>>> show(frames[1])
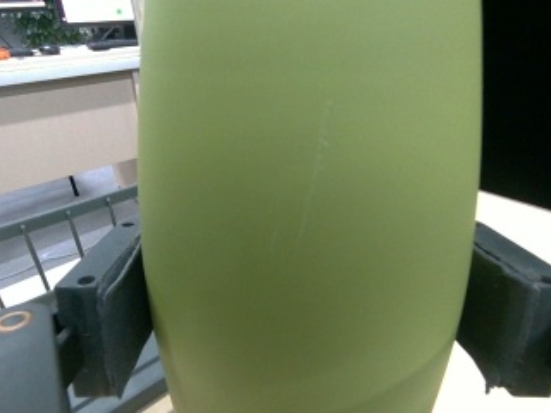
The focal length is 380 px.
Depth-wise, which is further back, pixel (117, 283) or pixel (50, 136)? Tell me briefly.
It would be pixel (50, 136).
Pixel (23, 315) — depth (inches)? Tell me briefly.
Its depth is about 2.5 in.
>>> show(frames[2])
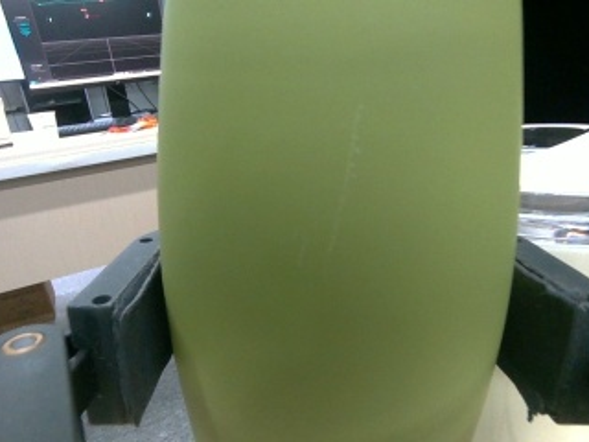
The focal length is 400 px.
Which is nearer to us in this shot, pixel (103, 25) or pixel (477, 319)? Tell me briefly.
Pixel (477, 319) sits closer.
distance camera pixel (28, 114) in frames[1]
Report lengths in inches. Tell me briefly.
It's roughly 48.1 in from the lens.
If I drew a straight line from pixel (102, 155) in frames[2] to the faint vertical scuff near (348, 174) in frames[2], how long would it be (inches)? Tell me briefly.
Approximately 51.2 in.
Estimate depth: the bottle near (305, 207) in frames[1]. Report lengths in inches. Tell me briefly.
I'd estimate 2.2 in.
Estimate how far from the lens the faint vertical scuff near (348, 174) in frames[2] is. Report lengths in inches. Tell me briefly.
2.1 in from the camera.
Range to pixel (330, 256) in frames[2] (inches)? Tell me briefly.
Looks like 2.2 in.
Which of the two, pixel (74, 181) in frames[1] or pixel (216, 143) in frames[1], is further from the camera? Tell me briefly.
I'd go with pixel (74, 181) in frames[1].
